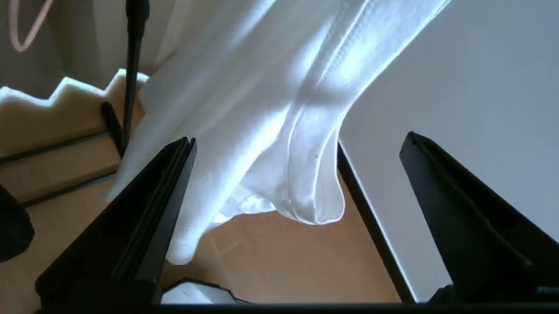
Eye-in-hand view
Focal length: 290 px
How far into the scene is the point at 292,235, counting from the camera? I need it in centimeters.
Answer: 138.7 centimeters
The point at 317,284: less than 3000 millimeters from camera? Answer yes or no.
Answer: yes
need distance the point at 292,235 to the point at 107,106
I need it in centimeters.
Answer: 98.4 centimeters
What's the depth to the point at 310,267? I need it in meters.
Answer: 1.381 meters
